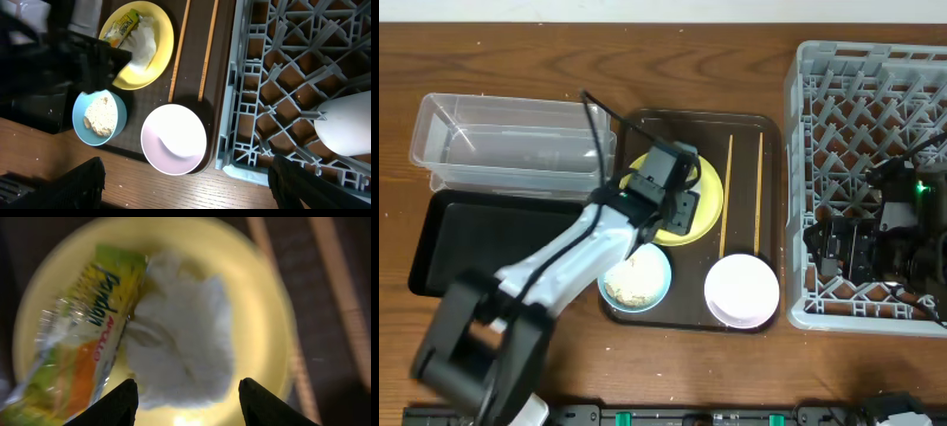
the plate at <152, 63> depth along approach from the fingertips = 0.316 metres
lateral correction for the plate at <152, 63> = 0.068 metres left
